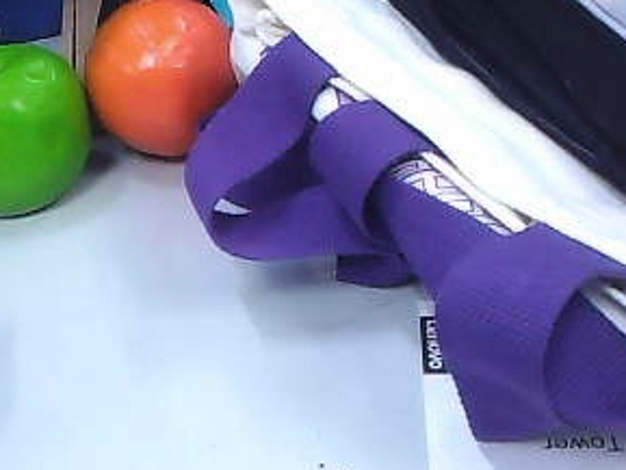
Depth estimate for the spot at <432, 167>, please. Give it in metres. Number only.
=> 0.315
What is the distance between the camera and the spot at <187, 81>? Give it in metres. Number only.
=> 0.446
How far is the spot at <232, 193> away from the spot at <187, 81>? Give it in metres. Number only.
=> 0.113
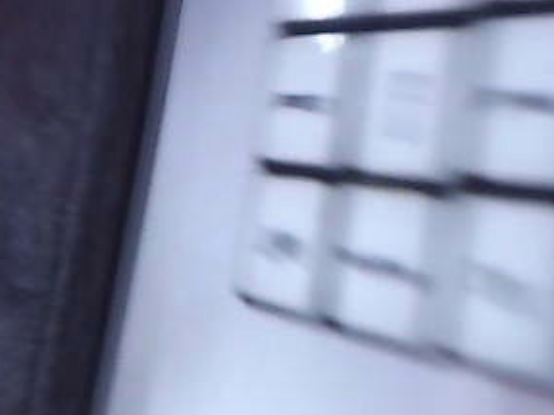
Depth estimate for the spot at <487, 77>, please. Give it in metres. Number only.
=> 0.097
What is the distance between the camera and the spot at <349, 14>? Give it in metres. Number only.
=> 0.117
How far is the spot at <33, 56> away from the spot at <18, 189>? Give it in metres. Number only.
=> 0.042
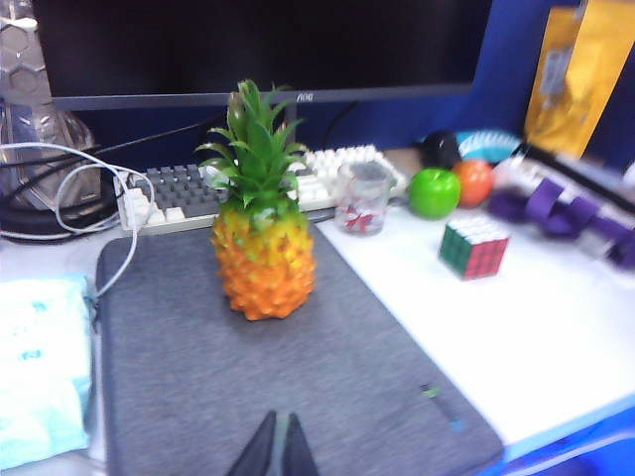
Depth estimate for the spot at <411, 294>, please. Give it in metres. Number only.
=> 0.539
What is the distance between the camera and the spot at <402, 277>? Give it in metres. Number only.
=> 0.570
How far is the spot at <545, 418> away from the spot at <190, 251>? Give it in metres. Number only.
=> 0.410
